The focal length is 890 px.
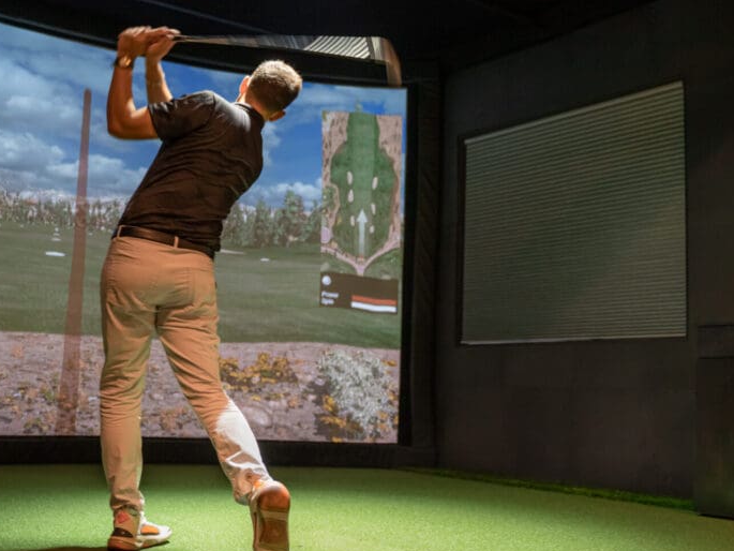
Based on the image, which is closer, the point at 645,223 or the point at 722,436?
the point at 722,436

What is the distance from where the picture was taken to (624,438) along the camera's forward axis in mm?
5205

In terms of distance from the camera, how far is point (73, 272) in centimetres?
591

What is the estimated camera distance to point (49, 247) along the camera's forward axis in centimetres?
585

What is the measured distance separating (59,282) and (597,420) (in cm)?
354

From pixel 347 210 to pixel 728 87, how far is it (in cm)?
276

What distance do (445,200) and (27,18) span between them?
123 inches

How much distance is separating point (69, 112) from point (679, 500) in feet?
14.8

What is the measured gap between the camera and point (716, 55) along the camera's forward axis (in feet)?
16.4

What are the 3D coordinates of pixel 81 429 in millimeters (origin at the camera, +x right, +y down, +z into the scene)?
(-1847, 996, 5713)

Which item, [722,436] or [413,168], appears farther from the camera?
[413,168]

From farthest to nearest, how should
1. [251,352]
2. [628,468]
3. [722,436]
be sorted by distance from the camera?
[251,352] > [628,468] > [722,436]

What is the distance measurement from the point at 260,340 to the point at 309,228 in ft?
2.97

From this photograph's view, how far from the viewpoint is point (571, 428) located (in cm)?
549

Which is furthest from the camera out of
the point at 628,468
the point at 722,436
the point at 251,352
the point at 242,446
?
the point at 251,352

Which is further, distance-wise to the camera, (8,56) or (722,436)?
(8,56)

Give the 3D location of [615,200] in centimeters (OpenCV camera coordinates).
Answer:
(151, -45, 547)

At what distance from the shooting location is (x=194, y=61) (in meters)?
6.36

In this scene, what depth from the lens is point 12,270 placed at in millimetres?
5676

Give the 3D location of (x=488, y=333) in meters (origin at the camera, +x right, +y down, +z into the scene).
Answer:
(0.83, 0.40, 6.14)

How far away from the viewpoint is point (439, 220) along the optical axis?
6.58m

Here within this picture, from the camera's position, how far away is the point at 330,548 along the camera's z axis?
297cm

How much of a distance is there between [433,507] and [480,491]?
2.77 ft
